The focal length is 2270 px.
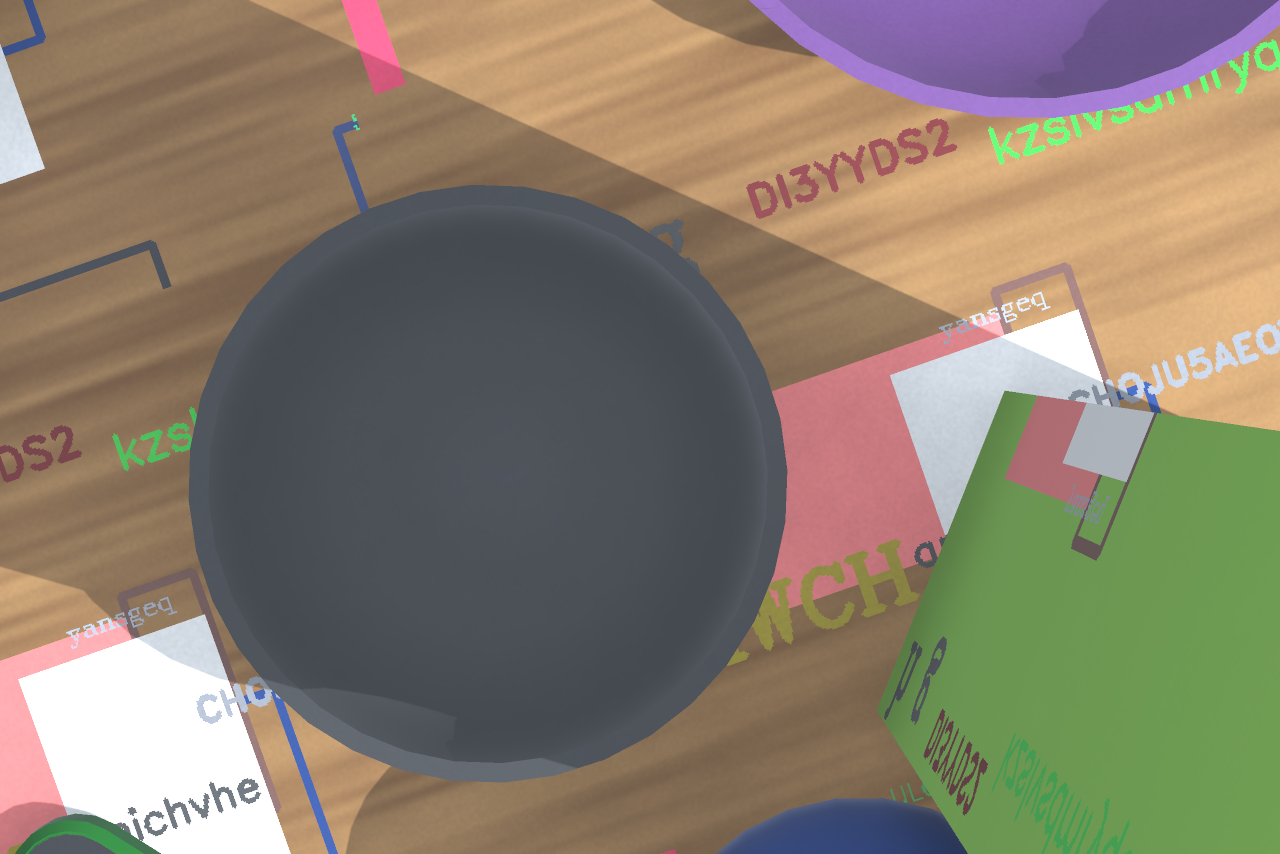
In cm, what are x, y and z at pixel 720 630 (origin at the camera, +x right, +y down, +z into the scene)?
(1.2, 3.1, 34.7)

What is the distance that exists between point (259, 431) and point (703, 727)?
0.289 ft

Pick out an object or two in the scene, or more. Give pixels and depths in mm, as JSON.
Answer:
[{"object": "bowl", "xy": [487, 483], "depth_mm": 371}]

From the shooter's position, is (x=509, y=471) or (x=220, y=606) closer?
(x=220, y=606)

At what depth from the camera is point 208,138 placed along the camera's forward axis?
373 millimetres

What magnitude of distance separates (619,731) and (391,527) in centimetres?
5.5

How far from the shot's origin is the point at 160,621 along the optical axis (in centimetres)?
37.6

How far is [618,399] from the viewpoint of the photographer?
0.371 m

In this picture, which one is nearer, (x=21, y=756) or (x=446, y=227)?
(x=446, y=227)

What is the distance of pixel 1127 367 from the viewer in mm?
375

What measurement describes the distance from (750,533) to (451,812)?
7.3 cm

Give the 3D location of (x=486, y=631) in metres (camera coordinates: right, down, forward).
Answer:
(-0.025, 0.033, 0.371)

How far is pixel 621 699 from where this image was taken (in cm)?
35.5

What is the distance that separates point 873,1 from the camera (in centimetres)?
36.0

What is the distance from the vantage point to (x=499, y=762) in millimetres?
346

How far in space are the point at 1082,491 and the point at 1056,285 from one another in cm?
9.4

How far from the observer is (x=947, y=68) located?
35.2 cm
